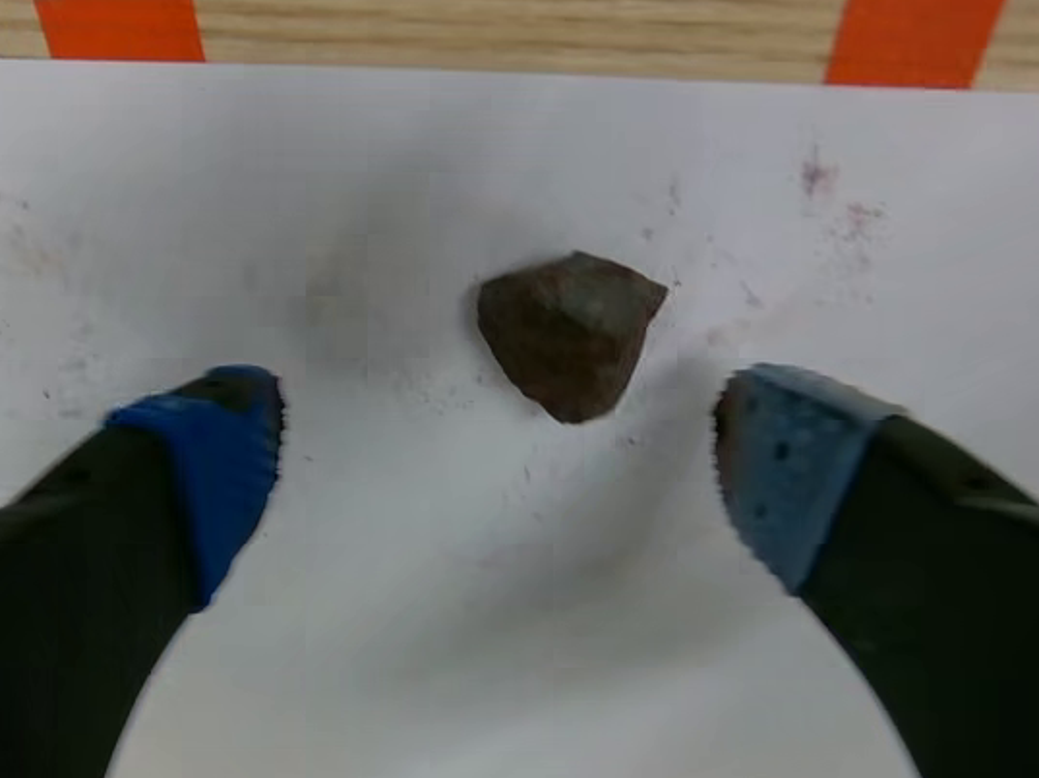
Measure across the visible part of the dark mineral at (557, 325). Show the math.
Actual size ≈ 2.3 cm
Endpoints: (527, 397), (588, 255)
Size in pixels = sqrt((588 - 527)^2 + (397 - 255)^2) = 155 px
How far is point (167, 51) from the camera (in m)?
0.098
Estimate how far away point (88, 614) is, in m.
0.082
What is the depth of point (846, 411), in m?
0.093
